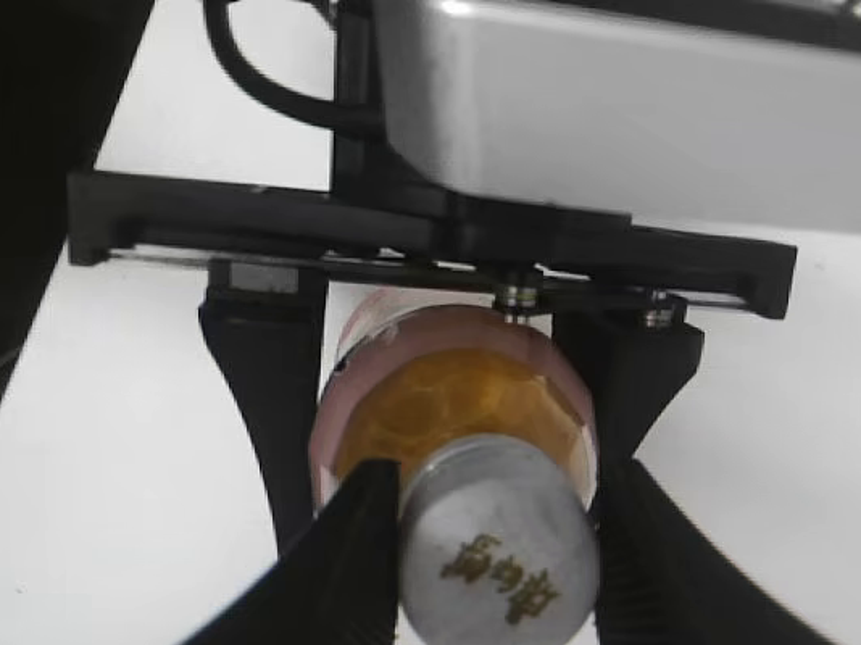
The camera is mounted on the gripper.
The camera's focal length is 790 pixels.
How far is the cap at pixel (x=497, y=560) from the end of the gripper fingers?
11 millimetres

